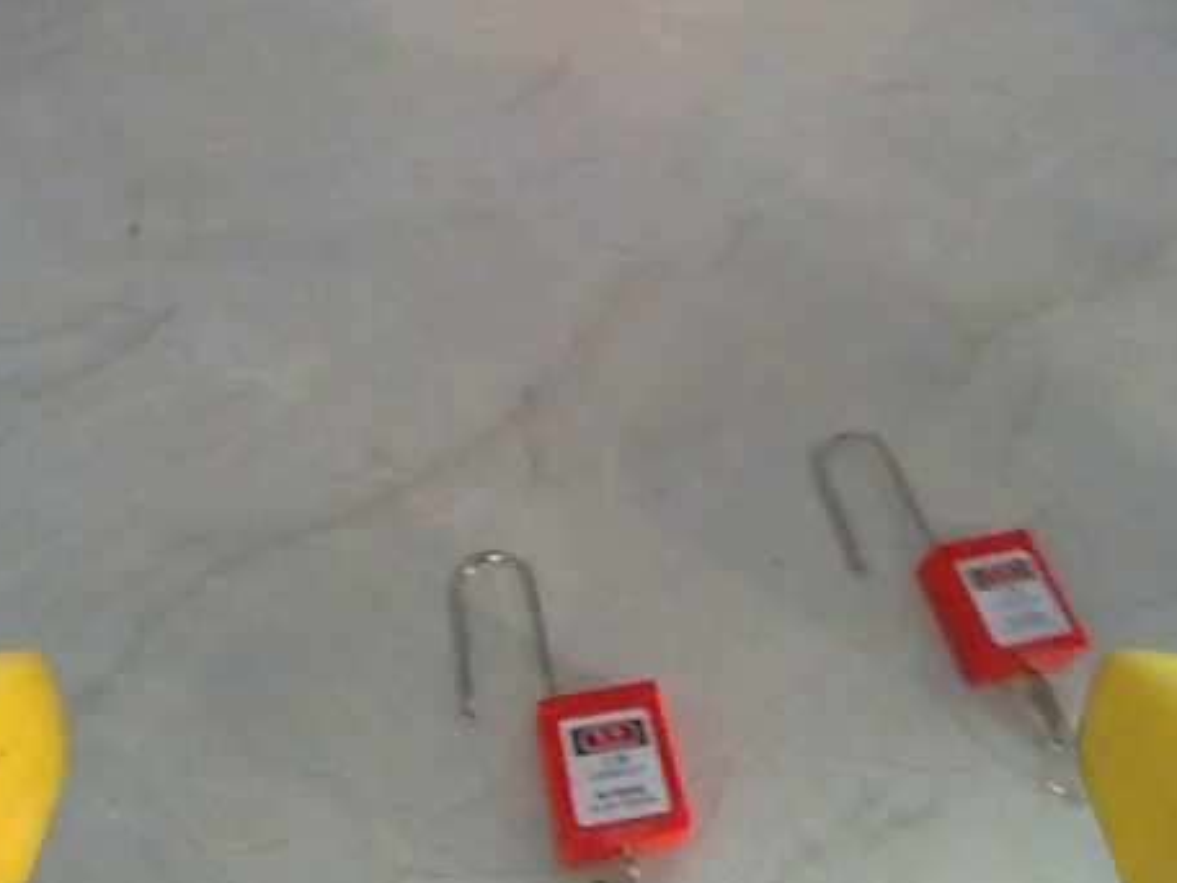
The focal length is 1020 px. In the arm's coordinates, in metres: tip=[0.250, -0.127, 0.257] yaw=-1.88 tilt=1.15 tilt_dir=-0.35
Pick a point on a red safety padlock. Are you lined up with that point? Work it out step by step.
Red safety padlock: pixel (1000, 605)
Spot straight below the gripper: below the picture
Offset right in the picture ~ 0.167 m
Offset up in the picture ~ 0.112 m
Picture right, in the arm's axes = (cos(yaw), sin(yaw)) = (cos(-1.88), sin(-1.88)) = (-0.304, -0.953)
Picture up, in the arm's axes = (-sin(yaw), cos(yaw)) = (0.953, -0.304)
Move = offset right * picture right + offset up * picture up = 0.167 * (-0.304, -0.953) + 0.112 * (0.953, -0.304) = (0.056, -0.193) m
Target = tip + move = (0.250, -0.127) + (0.056, -0.193) = (0.306, -0.320) m
Length of the move = sqrt(0.056**2 + (-0.193)**2) = 0.201 m
Lined up (within 0.02 m)? 0.201 >= 0.02, so no
